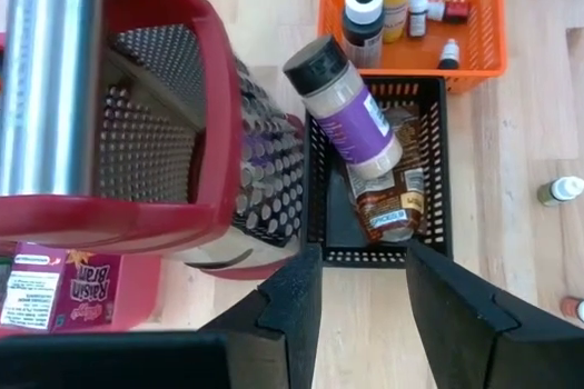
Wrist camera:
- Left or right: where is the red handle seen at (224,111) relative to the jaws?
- left
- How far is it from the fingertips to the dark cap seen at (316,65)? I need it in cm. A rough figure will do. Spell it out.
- seventeen centimetres
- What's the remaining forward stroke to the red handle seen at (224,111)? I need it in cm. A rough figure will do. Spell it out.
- five centimetres
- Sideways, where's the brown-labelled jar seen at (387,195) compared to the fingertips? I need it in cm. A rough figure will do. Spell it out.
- right by four centimetres
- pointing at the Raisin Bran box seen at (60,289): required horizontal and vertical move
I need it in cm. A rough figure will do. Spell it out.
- left by twenty centimetres; down by nine centimetres
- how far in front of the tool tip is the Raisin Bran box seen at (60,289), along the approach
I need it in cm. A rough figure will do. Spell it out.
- twelve centimetres
